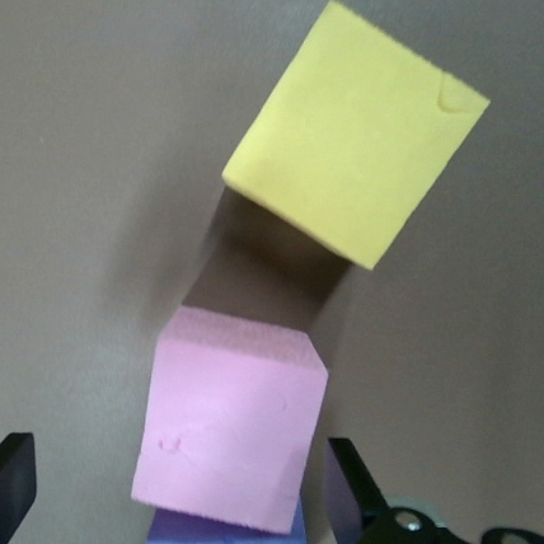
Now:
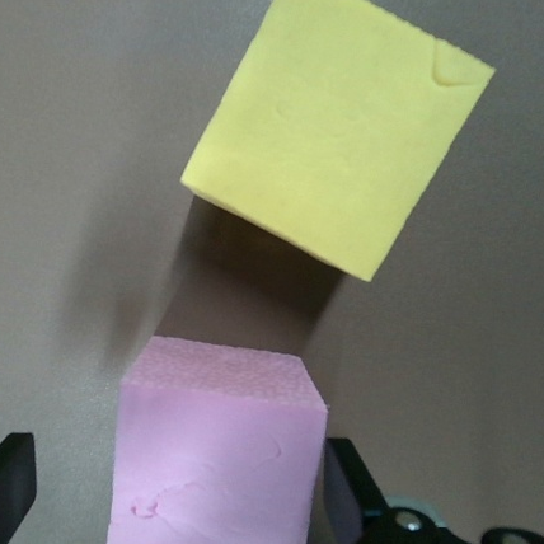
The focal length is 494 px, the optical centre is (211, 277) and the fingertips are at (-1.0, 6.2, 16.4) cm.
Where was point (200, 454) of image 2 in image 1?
[219, 403]
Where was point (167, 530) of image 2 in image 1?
[187, 463]
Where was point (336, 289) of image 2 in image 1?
[343, 277]
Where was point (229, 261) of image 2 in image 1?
[253, 246]
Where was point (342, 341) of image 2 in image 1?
[345, 322]
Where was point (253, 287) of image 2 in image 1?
[271, 270]
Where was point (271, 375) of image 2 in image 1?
[282, 344]
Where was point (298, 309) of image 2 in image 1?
[309, 292]
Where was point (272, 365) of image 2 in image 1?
[283, 337]
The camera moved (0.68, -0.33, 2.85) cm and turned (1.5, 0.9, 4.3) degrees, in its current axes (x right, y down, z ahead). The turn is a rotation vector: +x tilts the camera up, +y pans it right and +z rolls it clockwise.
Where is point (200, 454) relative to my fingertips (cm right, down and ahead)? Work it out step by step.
In image 1: (219, 403)
Lens distortion: small
Corrected for the turn = (219, 403) rotated by (-1.5, -0.9, -4.3) degrees = (221, 416)
Parallax in y = 416 - 454 = -38 px
Pixels from centre = 416 - 277 = 139 px
Depth = (focal length * move down - pixels from centre * move ahead) / parallax = (494 * (-0.33) - 139 * 2.85) / (-38) = (-163.02 - 396.15) / (-38) = -559.17 / (-38) = 14.7 cm
Right of the camera = (x - centre x) * depth / focal length = (200 - 211) * 14.7 / 494 = -0.3 cm
Down from the camera = (y - centre y) * depth / focal length = (454 - 277) * 14.7 / 494 = 5.3 cm
Offset = (right, down, depth) - fingertips = (-0.3, 5.3, 14.7) - (-1.0, 6.2, 16.4) = (0.7, -0.9, -1.7) cm
Would the fingertips close on that exact spot? maybe
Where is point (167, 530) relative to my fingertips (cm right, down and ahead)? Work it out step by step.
In image 1: (187, 463)
Lens distortion: small
Corrected for the turn = (187, 463) rotated by (-1.5, -0.9, -4.3) degrees = (194, 480)
Parallax in y = 480 - 530 = -50 px
Pixels from centre = 480 - 277 = 203 px
Depth = (focal length * move down - pixels from centre * move ahead) / parallax = (494 * (-0.33) - 203 * 2.85) / (-50) = (-163.02 - 578.55) / (-50) = -741.57 / (-50) = 14.8 cm
Right of the camera = (x - centre x) * depth / focal length = (167 - 211) * 14.8 / 494 = -1.3 cm
Down from the camera = (y - centre y) * depth / focal length = (530 - 277) * 14.8 / 494 = 7.6 cm
Offset = (right, down, depth) - fingertips = (-1.3, 7.6, 14.8) - (-1.0, 6.2, 16.4) = (-0.3, 1.4, -1.6) cm
Would the fingertips close on that exact spot? maybe
